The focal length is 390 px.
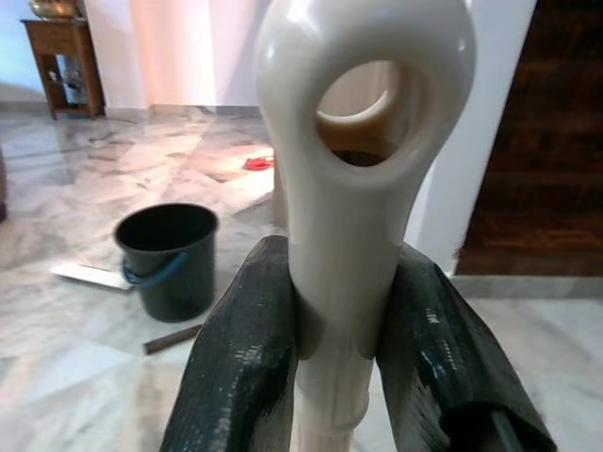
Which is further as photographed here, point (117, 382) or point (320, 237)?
point (117, 382)

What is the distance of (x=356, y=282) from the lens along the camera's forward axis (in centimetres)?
6.7

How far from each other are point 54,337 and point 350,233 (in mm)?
1295

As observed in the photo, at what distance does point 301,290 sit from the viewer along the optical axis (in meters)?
0.071

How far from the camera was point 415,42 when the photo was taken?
0.076m

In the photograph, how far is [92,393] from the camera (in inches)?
36.88

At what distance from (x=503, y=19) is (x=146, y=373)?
123.7 centimetres

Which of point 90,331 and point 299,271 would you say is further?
point 90,331

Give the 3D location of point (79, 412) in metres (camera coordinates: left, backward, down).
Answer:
(0.526, -0.894, 0.438)

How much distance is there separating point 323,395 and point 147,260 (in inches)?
39.56

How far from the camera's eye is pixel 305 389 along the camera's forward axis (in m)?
0.094

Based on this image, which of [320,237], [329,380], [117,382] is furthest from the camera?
[117,382]

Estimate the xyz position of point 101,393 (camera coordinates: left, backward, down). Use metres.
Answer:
(0.499, -0.937, 0.411)

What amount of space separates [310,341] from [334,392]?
2.5 centimetres

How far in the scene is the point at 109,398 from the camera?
0.925m

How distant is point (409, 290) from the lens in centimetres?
7.2

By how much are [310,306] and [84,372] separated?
3.736 ft

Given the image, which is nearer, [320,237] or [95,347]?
[320,237]

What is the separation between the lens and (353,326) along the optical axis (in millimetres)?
74

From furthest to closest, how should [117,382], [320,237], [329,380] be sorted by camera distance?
[117,382] → [329,380] → [320,237]

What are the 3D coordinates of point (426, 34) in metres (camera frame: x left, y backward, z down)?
(-0.024, -0.075, -0.037)

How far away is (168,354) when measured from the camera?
3.426 ft
